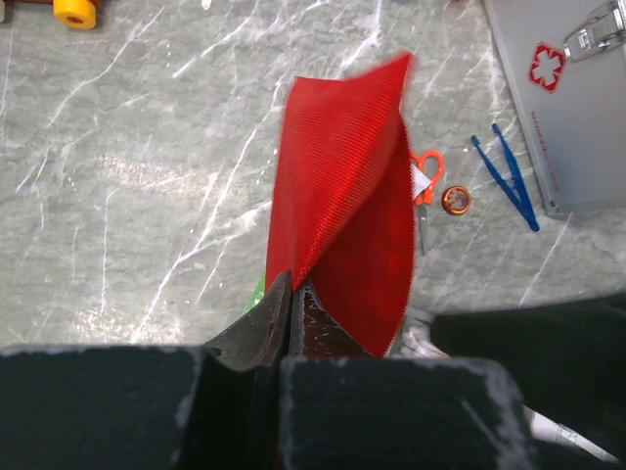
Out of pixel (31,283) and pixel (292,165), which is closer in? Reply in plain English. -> Comparing pixel (31,283) and pixel (292,165), the smaller distance from the camera belongs to pixel (292,165).
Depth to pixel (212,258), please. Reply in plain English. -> The depth of pixel (212,258) is 31.4 cm.
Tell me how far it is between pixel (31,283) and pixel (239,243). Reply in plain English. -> Measured in 3D, the distance from pixel (31,283) to pixel (239,243) is 16.2 cm.
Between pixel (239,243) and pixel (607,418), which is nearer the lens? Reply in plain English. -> Looking at pixel (607,418) and pixel (239,243), the camera sits closer to pixel (607,418).
